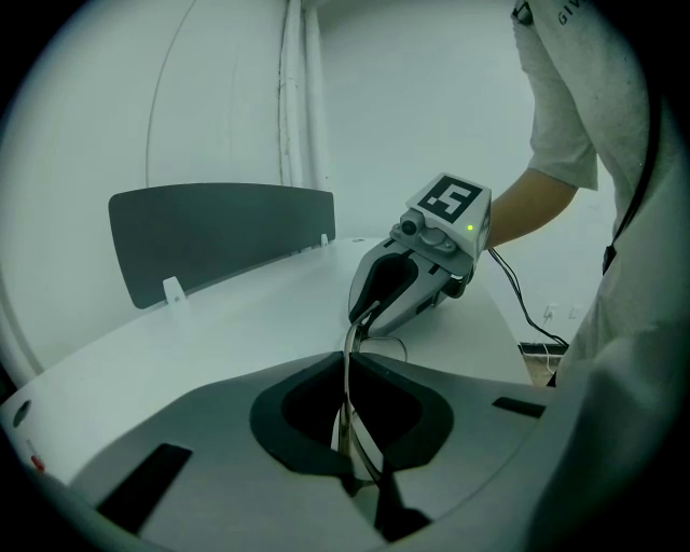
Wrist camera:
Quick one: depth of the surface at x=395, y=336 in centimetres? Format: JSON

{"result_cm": 18.8}

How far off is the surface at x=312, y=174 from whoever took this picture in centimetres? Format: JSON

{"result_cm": 79.6}

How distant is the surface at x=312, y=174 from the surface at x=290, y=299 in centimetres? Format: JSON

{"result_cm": 78.2}

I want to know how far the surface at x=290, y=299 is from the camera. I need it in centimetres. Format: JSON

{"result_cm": 28.7}

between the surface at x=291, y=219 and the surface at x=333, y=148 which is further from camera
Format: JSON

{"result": "surface at x=333, y=148"}

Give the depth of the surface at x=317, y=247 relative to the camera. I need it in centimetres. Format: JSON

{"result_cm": 75.8}

